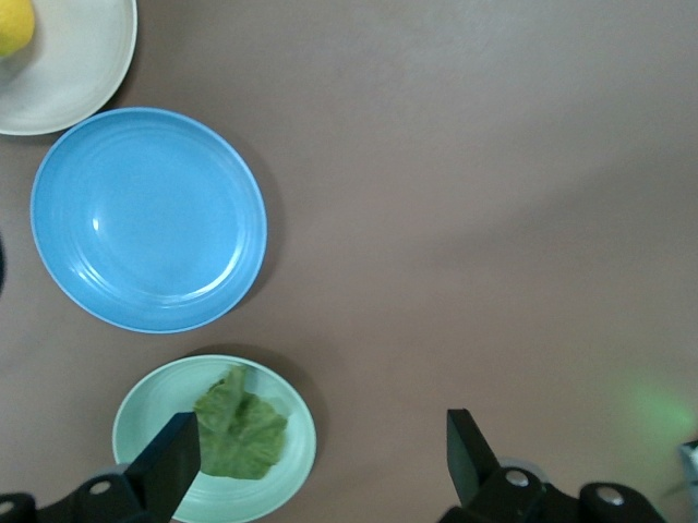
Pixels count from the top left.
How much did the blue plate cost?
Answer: I can't tell the plate's price from a photo.
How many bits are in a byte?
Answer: Eight.
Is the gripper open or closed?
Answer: Open.
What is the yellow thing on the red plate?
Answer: The plate is white, not red.
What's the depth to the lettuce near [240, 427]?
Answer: Its depth is about 17.1 inches.
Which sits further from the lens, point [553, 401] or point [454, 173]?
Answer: Point [553, 401], by depth.
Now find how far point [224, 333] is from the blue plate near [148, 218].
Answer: approx 5.2 inches
